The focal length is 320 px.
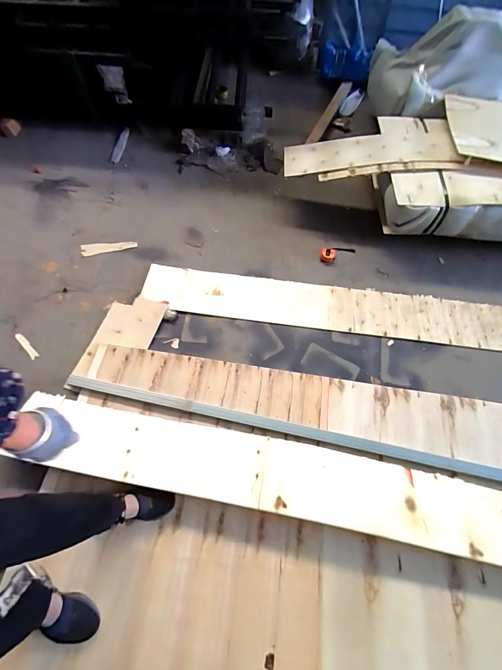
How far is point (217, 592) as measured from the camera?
0.946m

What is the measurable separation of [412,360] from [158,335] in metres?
1.048

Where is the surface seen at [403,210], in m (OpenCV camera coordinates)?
(0.686, -0.564, 1.437)

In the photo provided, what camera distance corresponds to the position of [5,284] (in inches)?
56.37

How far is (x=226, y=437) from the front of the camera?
43.95 inches

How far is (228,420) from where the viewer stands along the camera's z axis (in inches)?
45.51

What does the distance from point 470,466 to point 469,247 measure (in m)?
1.062

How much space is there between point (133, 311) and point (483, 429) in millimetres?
1441

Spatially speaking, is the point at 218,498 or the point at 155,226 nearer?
the point at 218,498

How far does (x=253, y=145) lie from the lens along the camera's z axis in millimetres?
2045

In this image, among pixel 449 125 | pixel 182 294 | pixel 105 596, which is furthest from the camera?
pixel 449 125

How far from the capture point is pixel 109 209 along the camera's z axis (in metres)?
1.700

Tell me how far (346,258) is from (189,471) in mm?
1181

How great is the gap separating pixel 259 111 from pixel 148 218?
0.963 m

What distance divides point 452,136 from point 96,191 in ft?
6.082

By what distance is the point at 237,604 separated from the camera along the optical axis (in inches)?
36.54

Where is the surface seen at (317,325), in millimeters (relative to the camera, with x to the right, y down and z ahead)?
(282, -43, 1368)

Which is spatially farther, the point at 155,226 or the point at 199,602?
the point at 155,226

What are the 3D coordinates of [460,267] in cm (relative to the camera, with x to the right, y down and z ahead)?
(102.1, -33.1, 156.4)

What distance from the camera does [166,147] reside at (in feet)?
6.521

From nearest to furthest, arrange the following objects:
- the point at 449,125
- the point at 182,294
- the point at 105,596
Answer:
the point at 105,596 < the point at 182,294 < the point at 449,125

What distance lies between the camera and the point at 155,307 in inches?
53.79

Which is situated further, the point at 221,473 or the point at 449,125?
the point at 449,125
